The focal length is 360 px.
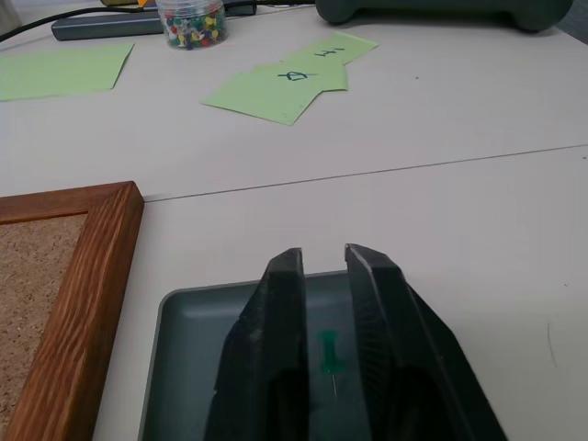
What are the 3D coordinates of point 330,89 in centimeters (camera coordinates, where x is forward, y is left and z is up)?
(26.3, -2.9, 9.5)

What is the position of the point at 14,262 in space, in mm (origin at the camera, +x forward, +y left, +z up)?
(151, 120, -20)

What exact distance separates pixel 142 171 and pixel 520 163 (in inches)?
8.33

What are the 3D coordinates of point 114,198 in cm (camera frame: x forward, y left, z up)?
(16.9, 8.5, 0.9)

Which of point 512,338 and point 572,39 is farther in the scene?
point 572,39

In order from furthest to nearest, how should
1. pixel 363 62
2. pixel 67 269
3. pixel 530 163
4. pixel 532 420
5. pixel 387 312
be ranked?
pixel 363 62
pixel 530 163
pixel 67 269
pixel 532 420
pixel 387 312

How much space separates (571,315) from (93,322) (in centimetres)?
17.5

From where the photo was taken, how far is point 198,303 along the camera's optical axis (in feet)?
0.43

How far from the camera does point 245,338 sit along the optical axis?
65 millimetres

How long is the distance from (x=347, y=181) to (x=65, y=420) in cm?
15.3

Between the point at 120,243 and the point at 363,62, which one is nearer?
the point at 120,243

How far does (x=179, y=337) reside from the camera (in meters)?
0.12

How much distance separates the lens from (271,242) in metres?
0.16

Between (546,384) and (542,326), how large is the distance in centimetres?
2.2

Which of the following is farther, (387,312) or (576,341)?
(576,341)

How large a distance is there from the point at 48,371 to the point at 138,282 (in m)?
0.04

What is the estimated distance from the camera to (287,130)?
22.8 cm

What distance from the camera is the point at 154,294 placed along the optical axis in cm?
14.3

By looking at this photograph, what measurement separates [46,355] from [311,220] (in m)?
0.12

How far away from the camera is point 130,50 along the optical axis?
338 mm

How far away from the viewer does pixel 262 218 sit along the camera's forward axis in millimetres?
173

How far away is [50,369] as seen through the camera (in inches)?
4.51

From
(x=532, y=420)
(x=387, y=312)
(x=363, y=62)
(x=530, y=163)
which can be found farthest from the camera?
(x=363, y=62)
